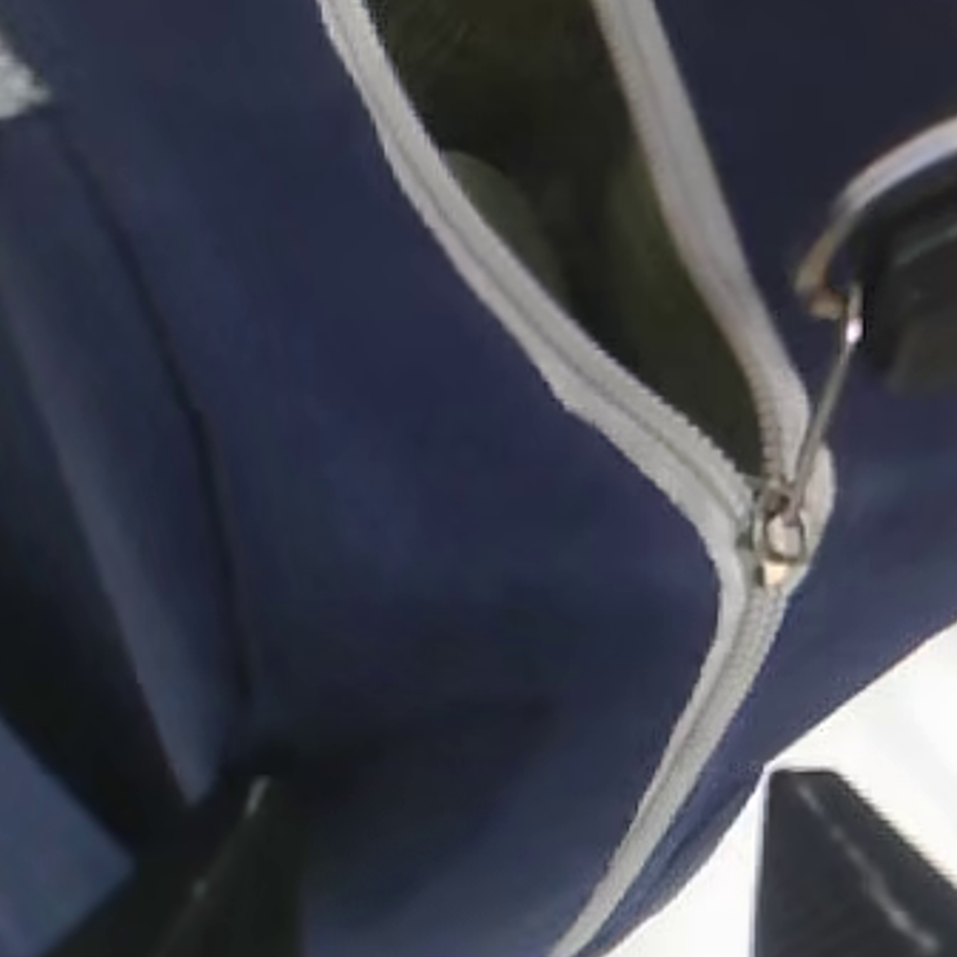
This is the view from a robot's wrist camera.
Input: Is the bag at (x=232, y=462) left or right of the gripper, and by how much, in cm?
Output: Left by 2.4 cm
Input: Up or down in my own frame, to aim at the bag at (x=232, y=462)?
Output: Up
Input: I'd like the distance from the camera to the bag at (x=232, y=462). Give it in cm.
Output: ~11.2 cm
